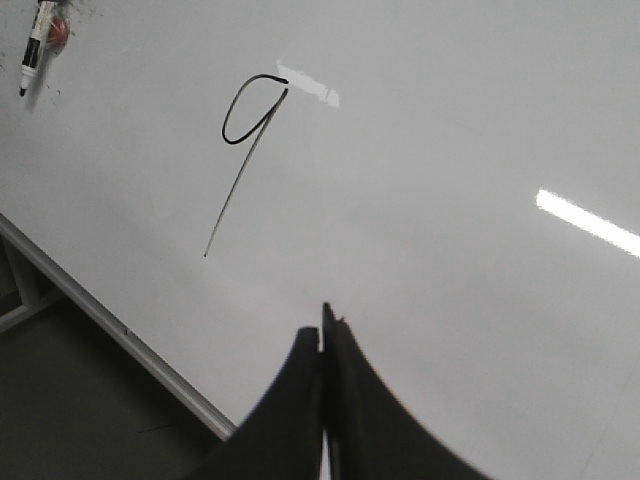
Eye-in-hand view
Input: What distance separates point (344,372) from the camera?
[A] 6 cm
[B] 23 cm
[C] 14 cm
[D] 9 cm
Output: D
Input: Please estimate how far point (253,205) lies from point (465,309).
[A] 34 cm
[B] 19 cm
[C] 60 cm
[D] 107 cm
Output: B
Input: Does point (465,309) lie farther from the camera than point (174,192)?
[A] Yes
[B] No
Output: B
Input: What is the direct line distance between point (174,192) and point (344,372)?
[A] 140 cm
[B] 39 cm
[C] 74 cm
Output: B
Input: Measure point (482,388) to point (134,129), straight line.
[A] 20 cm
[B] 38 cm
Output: B
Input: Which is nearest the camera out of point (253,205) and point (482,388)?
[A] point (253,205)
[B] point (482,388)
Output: B
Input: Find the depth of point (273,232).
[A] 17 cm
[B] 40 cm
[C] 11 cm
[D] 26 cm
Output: B
